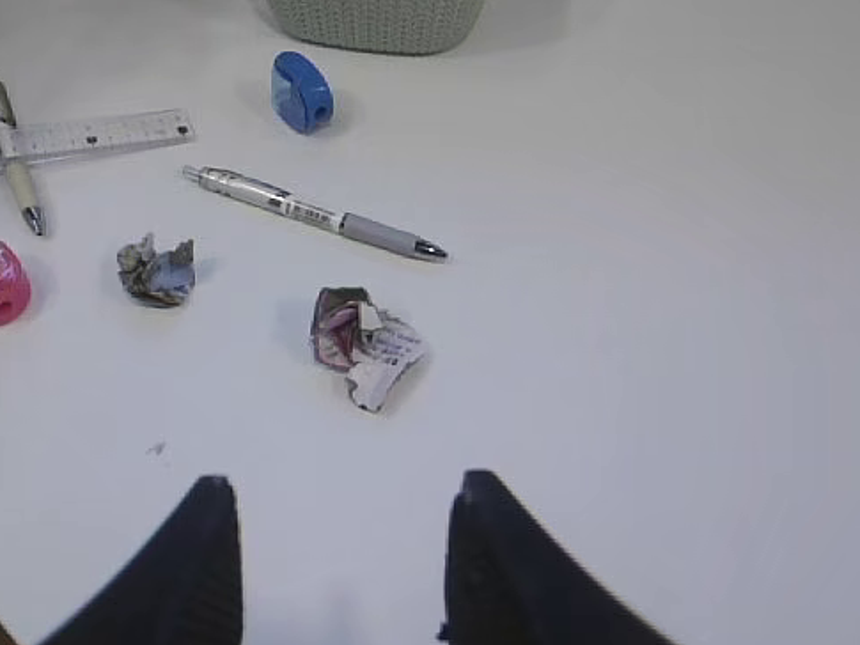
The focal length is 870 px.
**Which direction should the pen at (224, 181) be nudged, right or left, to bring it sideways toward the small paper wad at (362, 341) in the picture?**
right

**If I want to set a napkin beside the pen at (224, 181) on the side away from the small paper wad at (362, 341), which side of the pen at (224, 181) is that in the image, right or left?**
left

